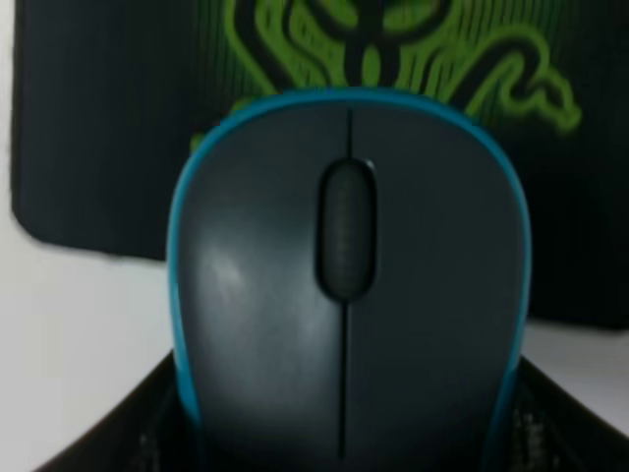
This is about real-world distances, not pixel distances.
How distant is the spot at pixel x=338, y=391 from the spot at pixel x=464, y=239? Roughly 0.030 metres in a straight line.
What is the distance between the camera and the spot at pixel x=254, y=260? Looks like 0.088 metres.
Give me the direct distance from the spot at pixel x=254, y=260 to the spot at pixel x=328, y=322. I get 0.014 metres.
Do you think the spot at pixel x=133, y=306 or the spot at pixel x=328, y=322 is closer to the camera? Going with the spot at pixel x=328, y=322.
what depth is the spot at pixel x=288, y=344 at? About 0.088 metres from the camera.
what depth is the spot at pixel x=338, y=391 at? Estimated at 0.088 metres.
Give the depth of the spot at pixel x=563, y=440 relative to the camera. 0.098 metres.
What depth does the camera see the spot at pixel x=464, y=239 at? About 0.091 metres from the camera.
